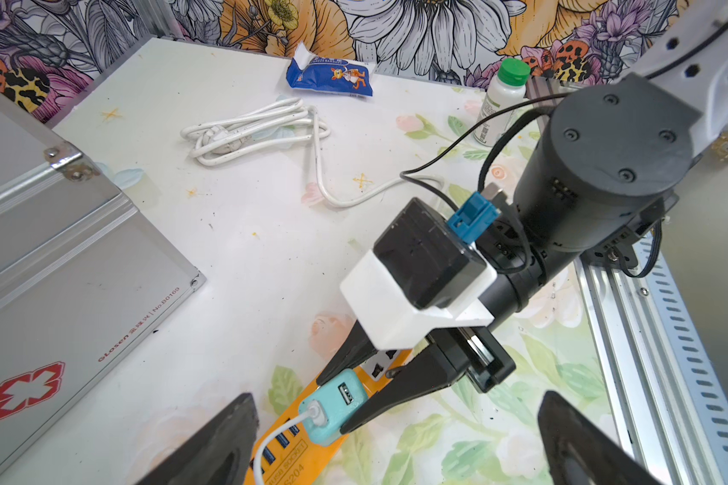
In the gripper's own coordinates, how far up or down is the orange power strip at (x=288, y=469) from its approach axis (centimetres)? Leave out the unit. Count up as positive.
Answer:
-14.6
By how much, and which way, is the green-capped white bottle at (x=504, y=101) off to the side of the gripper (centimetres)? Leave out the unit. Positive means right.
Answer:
+14.2
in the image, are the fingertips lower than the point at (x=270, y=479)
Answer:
no
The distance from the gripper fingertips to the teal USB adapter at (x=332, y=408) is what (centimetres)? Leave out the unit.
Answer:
10.1
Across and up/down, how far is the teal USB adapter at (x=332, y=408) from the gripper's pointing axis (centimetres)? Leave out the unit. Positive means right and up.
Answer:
(-4.3, -7.4)
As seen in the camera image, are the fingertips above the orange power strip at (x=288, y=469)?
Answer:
yes
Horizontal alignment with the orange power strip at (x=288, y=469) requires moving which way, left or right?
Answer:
left
